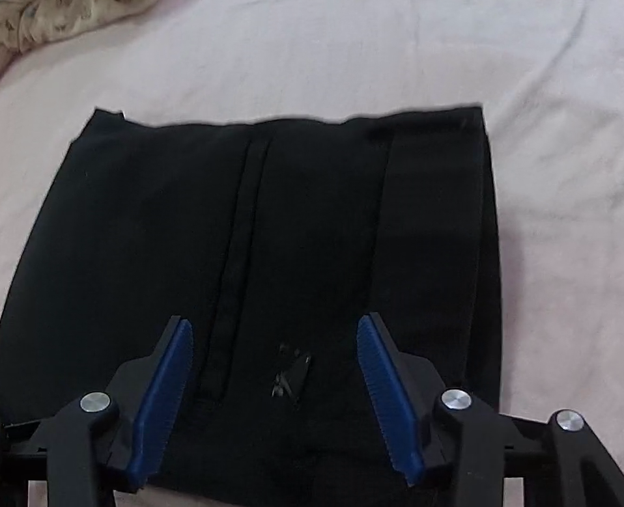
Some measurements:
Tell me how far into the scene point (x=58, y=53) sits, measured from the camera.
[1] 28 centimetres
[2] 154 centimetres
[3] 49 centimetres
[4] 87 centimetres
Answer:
3
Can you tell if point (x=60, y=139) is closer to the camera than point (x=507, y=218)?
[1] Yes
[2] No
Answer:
2
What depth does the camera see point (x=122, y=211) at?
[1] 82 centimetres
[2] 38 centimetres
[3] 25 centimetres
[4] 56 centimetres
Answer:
3
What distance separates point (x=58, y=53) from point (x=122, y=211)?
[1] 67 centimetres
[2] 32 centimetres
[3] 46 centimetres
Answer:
3
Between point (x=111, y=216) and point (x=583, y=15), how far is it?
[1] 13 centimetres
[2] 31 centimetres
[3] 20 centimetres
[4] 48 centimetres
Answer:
4
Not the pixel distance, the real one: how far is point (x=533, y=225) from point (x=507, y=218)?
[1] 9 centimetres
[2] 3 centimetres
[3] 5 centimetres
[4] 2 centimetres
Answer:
4
